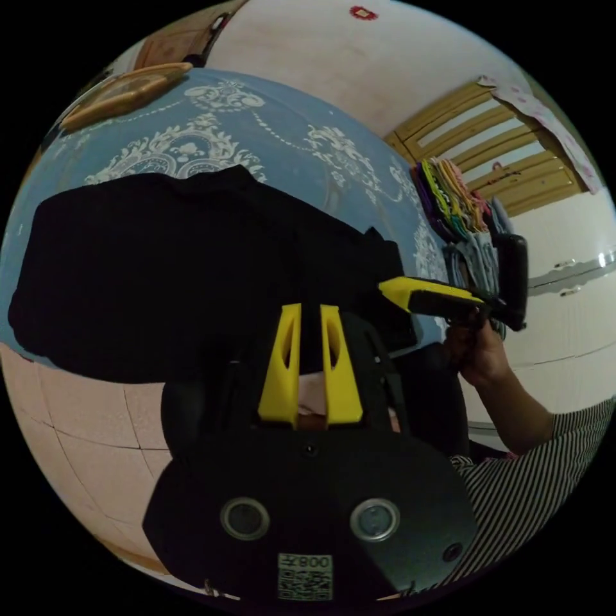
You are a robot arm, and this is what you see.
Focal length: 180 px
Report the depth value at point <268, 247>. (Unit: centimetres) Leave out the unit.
27.1

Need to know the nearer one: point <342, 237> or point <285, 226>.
point <285, 226>

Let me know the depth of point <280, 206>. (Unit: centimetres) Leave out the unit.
29.0

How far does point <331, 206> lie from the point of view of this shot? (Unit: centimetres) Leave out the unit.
38.6

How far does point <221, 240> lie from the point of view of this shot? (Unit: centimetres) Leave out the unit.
23.2

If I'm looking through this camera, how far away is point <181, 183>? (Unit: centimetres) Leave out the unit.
19.1

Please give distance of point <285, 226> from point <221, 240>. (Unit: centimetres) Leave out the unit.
11.1

